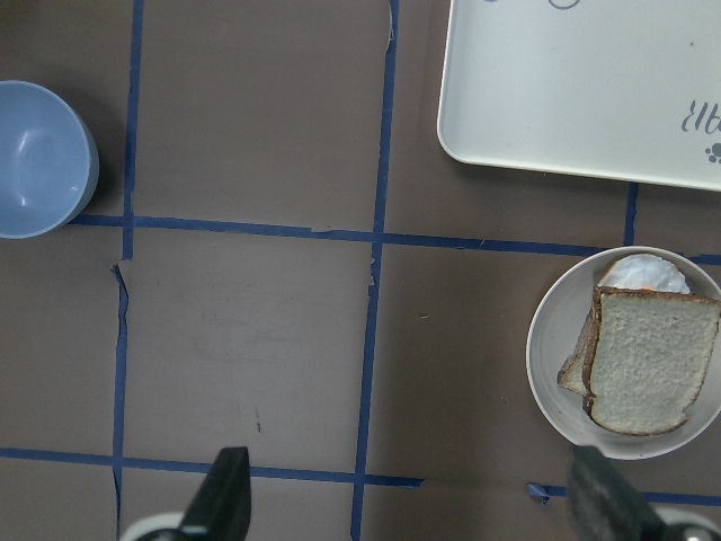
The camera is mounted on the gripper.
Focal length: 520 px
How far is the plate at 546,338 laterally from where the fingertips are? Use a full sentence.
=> With respect to the gripper tips, the lateral displacement of the plate at 546,338 is 0.164 m to the right.
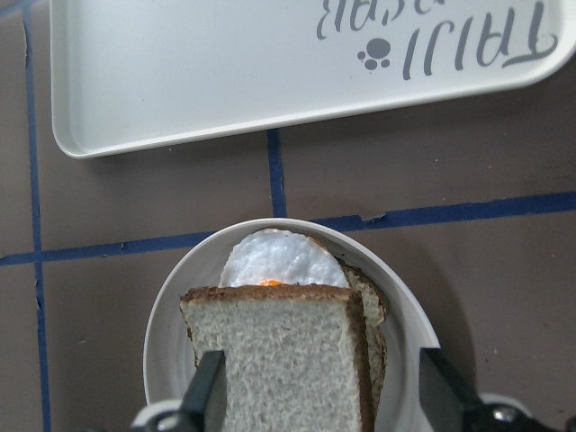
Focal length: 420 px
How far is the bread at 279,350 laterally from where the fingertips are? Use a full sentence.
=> With respect to the gripper tips, the lateral displacement of the bread at 279,350 is 0.018 m to the left.
